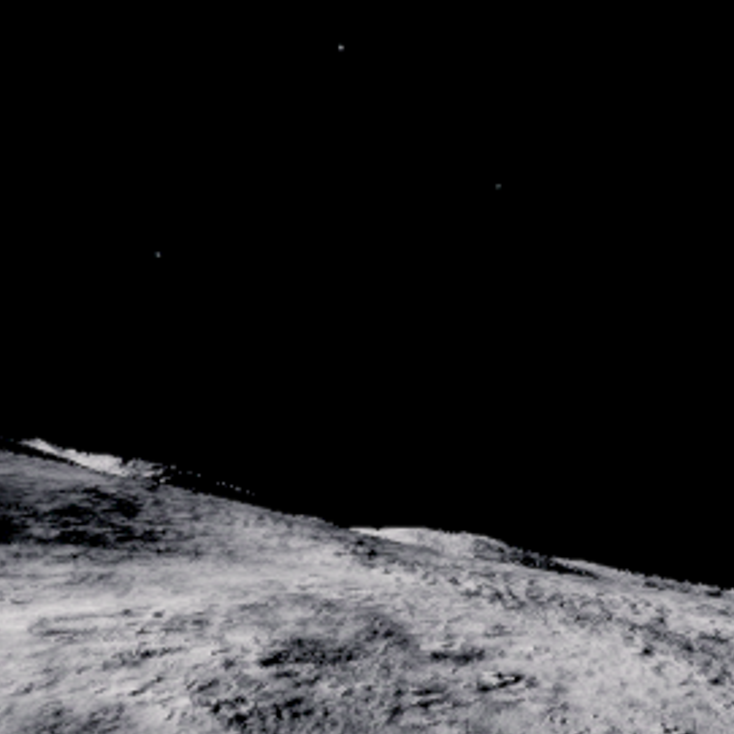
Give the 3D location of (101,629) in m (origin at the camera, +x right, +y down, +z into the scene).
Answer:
(-7.58, 7.88, 25.63)

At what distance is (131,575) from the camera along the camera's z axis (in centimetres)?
4020

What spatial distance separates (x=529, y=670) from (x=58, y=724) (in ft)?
49.0

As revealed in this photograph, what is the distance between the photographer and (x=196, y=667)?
2160 cm

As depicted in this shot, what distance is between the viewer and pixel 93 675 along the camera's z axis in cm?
1975

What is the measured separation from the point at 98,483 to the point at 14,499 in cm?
2304

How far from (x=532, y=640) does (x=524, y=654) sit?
11.7ft

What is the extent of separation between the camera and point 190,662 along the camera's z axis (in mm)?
22169

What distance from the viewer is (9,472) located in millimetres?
72945

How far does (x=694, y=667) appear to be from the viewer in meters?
30.2

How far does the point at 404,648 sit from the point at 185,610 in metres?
8.55

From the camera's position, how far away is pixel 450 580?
5526 cm

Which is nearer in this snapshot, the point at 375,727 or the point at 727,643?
the point at 375,727

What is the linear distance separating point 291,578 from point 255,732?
3124 cm

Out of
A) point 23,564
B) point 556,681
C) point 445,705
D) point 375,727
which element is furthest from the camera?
point 23,564

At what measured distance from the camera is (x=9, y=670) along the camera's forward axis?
64.1ft

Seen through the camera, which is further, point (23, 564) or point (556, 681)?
point (23, 564)

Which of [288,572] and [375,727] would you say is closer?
[375,727]

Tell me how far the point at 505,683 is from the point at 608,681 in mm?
4358

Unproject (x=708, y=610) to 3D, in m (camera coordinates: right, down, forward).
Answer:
(24.04, 17.32, 56.28)

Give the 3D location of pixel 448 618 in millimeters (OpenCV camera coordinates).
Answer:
(3508, 11157, 36267)

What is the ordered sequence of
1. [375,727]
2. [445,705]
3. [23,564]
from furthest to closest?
[23,564] → [445,705] → [375,727]

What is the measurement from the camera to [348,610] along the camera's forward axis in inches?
1410
